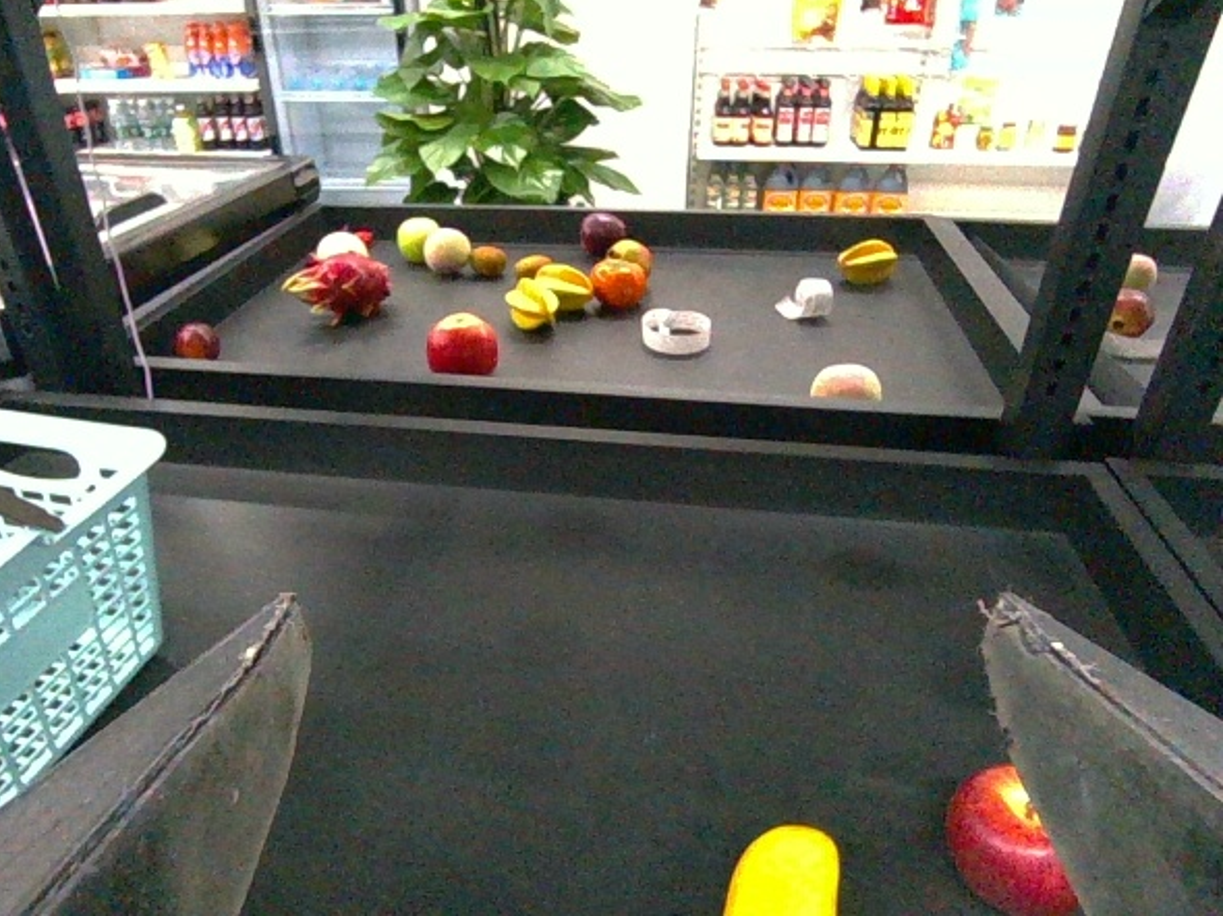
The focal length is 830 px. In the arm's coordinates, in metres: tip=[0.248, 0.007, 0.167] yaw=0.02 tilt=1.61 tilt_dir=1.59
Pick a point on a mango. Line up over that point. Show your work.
Mango: pixel (786, 873)
Spot straight below the gripper: below the image
Error right in the image ≈ 0.108 m
Error up in the image ≈ 0.215 m
Image right, in the arm's axes = (cos(yaw), sin(yaw)) = (cos(0.02), sin(0.02)) = (1.000, 0.020)
Image up, in the arm's axes = (-sin(yaw), cos(yaw)) = (-0.020, 1.000)
Move = error right × image right + error up × image up = 0.108 × (1.000, 0.020) + 0.215 × (-0.020, 1.000) = (0.104, 0.217) m
New position = tip + move = (0.248, 0.007) + (0.104, 0.217) = (0.352, 0.224) m
Length of the move = √(0.104² + 0.217²) = 0.241 m
Lined up to begin with (within 0.02 m)? 0.241 ≥ 0.02, so no
